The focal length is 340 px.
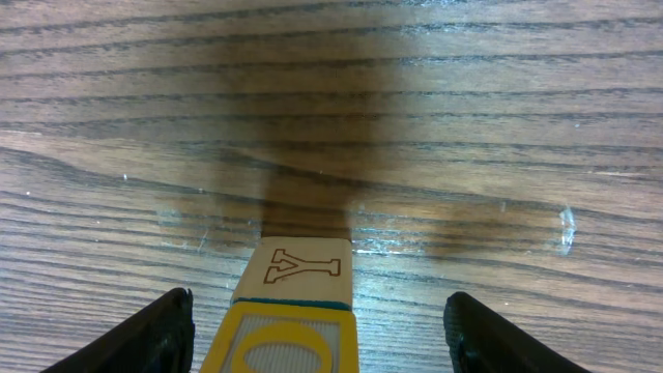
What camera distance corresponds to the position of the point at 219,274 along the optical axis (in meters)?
0.116

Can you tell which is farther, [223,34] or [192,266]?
[192,266]

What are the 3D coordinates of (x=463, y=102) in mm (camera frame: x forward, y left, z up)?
(92, -37, 23)

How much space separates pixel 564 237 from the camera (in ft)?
0.341

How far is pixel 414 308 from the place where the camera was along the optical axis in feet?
0.380

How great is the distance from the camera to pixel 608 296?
0.110 meters

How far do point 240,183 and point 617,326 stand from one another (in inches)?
5.33

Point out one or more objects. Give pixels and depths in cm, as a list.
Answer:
- tower (294, 311): 7.8 cm

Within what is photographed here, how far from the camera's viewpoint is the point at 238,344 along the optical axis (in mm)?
69

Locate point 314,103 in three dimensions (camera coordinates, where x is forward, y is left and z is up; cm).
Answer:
(9.4, 0.4, 2.3)

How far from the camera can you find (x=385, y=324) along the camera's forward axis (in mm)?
119

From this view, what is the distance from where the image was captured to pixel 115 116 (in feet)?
0.324

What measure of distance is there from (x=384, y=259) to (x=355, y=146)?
0.039 m

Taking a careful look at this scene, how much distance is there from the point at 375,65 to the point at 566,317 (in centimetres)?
10.6

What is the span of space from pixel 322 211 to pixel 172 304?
0.048m

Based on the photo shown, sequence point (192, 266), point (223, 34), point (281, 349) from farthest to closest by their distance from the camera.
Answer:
point (192, 266), point (223, 34), point (281, 349)

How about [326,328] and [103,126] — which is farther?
[103,126]

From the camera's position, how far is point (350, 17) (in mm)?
86
